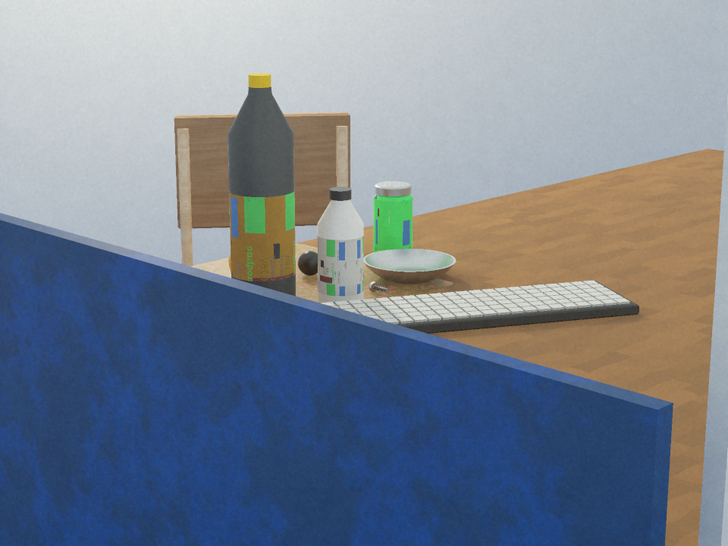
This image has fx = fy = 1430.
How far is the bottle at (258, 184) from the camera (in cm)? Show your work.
Real size ≈ 8.5 cm
Endpoints: (229, 185), (293, 184)
Size in the image = √((293 − 229)² + (185 − 184)²) = 64 px
Depth = focal length × real size ÷ size in the image = 1430 × 8.5 ÷ 64 = 189.9 cm
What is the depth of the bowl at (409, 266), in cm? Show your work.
Real size ≈ 12.1 cm
Endpoints: (367, 266), (452, 266)
Size in the image = 452 − 367 = 85 px
Depth = focal length × real size ÷ size in the image = 1430 × 12.1 ÷ 85 = 203.6 cm
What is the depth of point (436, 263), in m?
2.10
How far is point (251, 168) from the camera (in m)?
1.87
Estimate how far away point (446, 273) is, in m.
2.10
